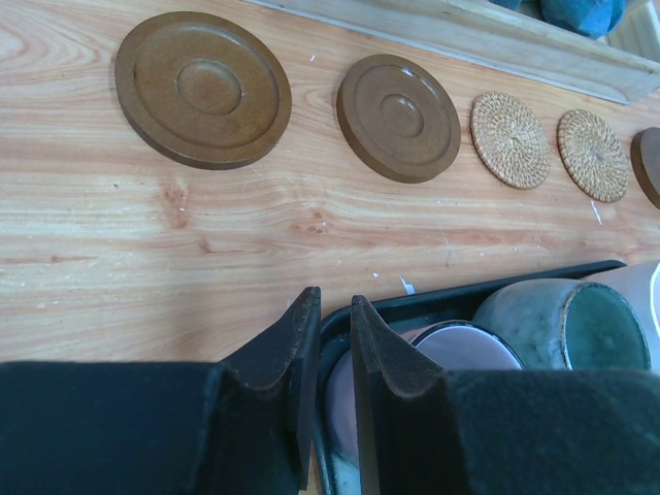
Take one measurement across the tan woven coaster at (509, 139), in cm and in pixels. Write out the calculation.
Actual size ≈ 9.8 cm
Edges: (490, 93), (530, 188)
Apparent size = √((530 − 490)² + (188 − 93)²) = 103 px
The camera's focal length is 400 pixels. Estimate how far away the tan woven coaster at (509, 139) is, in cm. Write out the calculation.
Distance from the camera = focal length × actual size / apparent size = 400 × 9.8 / 103 = 38.1 cm
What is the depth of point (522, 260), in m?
0.347
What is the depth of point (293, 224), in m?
0.268
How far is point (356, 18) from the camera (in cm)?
32.1
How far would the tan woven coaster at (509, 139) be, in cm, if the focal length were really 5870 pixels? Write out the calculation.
Distance from the camera = focal length × actual size / apparent size = 5870 × 9.8 / 103 = 558.5 cm
